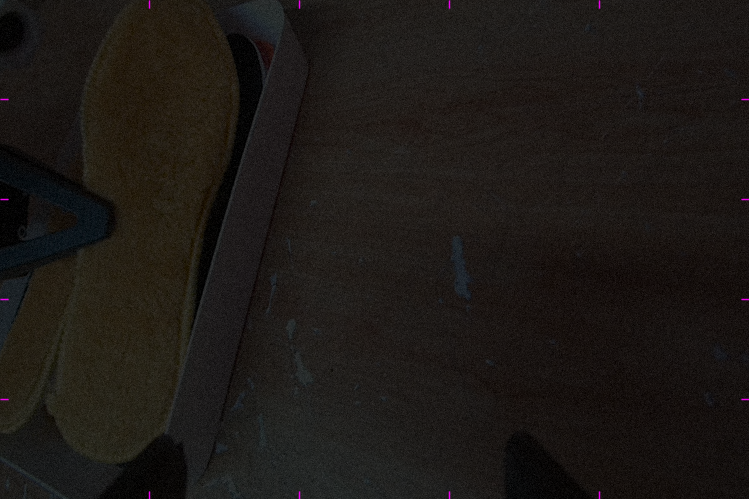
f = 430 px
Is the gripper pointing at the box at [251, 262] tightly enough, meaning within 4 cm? No.
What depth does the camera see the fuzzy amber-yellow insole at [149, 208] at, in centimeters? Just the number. 22.6
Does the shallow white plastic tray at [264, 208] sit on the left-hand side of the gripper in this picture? Yes.
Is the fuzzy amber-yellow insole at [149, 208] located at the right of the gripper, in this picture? No.
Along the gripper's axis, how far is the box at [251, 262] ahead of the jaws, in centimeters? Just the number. 14.1
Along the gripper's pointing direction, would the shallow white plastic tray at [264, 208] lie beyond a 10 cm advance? Yes.
